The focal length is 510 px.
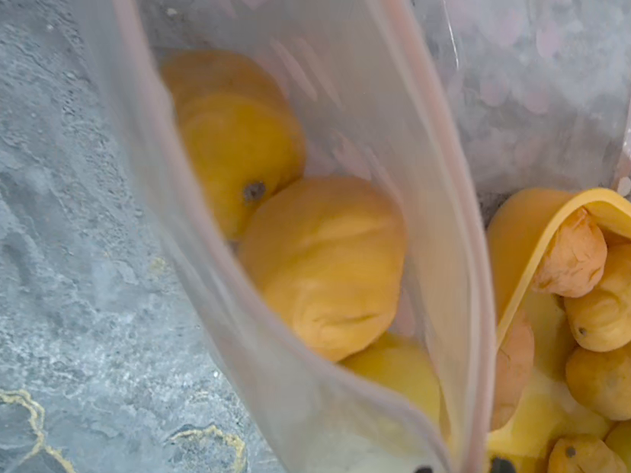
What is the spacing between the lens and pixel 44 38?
0.24 metres

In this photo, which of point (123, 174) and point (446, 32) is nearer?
point (123, 174)

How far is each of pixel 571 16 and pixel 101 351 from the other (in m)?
0.34

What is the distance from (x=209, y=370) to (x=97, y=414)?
5.1 centimetres

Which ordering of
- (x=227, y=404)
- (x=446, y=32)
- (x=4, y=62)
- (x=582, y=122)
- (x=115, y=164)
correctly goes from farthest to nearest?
(x=582, y=122), (x=227, y=404), (x=446, y=32), (x=115, y=164), (x=4, y=62)

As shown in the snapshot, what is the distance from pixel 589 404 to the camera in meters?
0.38

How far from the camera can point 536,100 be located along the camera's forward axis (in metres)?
0.33

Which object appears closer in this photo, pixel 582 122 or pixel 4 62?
pixel 4 62

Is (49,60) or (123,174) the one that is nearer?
(49,60)

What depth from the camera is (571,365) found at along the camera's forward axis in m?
0.38

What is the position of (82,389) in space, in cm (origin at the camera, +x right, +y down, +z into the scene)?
(-10.4, 6.6, 29.1)

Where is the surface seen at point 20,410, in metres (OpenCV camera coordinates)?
(-0.126, 0.072, 0.285)

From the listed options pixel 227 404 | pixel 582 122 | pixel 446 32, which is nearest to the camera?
pixel 446 32

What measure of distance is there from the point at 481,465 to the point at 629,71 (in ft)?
1.23

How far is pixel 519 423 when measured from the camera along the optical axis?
0.41 metres

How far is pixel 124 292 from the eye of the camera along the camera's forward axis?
11.15 inches

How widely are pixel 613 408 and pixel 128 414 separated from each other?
33.1 cm

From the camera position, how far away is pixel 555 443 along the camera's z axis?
43.8 cm

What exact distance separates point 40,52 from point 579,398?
0.40 metres

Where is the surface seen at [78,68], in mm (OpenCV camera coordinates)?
(-95, -68, 250)

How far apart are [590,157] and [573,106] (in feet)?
0.15

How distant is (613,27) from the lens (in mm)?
337

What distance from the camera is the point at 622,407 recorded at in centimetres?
36.8
